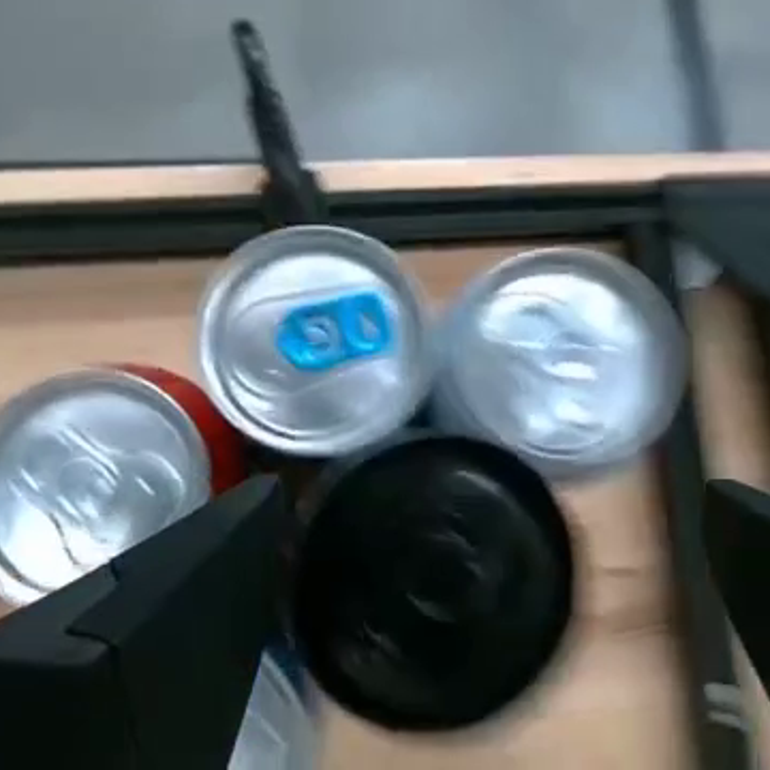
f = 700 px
I'm about to grab the black-topped can located at (433, 561). How wide is it in inches?

2.1 inches

How far does the black-topped can located at (433, 561) lie from the point of view of this shot in inches?

5.0 inches

